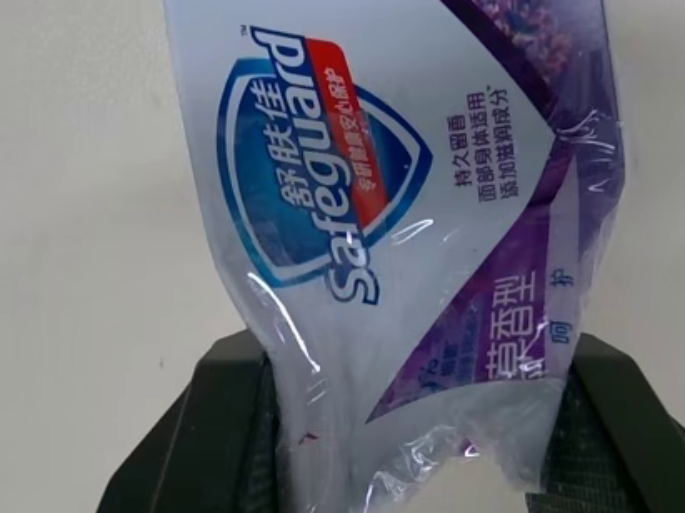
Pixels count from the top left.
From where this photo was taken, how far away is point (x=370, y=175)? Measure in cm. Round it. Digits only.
8
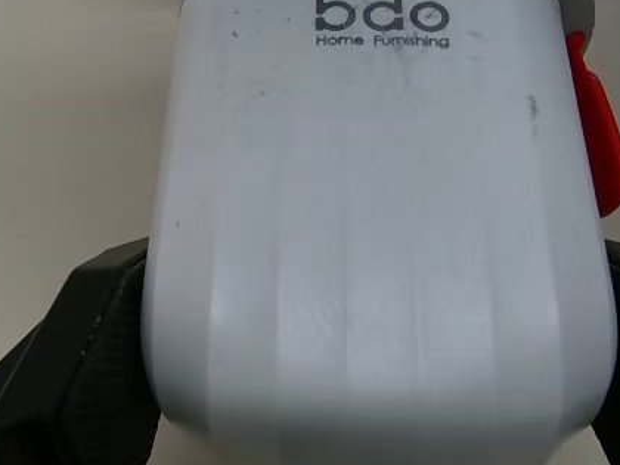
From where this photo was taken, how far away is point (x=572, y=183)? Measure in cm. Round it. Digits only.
7
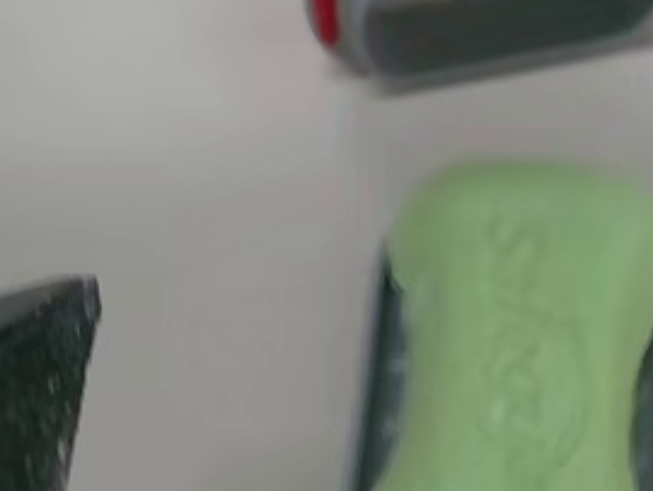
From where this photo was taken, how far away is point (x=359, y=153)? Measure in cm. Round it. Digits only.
21
